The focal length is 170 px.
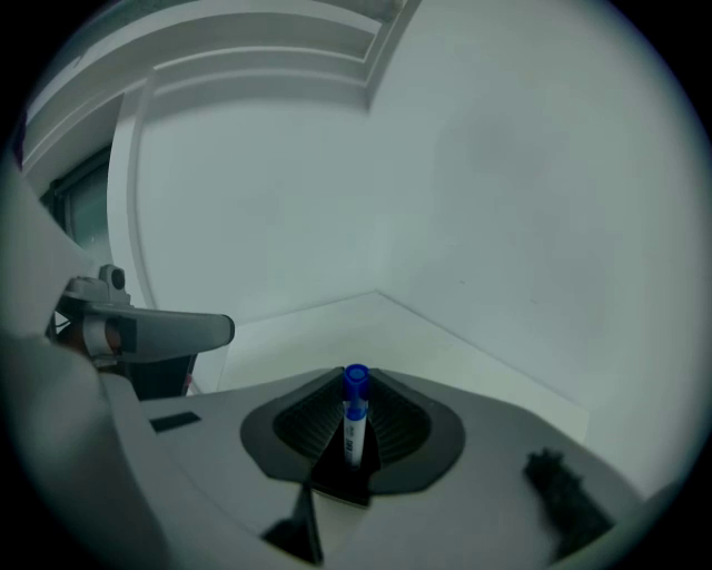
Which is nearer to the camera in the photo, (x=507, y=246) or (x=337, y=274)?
(x=507, y=246)

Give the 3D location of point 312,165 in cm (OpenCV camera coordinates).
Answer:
(-16.8, -43.9, 53.5)

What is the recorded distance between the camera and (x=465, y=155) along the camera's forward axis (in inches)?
11.58

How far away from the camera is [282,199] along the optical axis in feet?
1.730

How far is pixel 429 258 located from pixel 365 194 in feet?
1.285

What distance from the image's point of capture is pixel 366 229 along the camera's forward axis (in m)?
0.696

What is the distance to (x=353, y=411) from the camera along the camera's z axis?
0.329 ft

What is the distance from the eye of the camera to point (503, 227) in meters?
0.272

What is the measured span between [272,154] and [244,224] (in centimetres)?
26.7

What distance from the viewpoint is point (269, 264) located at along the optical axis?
1.865ft

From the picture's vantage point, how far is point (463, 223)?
35.4 centimetres

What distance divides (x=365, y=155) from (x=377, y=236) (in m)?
0.354

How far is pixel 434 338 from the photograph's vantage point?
429mm

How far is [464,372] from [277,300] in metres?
0.638

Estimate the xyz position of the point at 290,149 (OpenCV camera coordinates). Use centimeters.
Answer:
(-24.0, -48.3, 48.6)

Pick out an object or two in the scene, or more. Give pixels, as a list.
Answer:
- pen [354,415]

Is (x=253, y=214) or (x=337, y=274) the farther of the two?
(x=337, y=274)

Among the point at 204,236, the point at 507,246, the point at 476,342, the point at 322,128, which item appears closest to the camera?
the point at 507,246
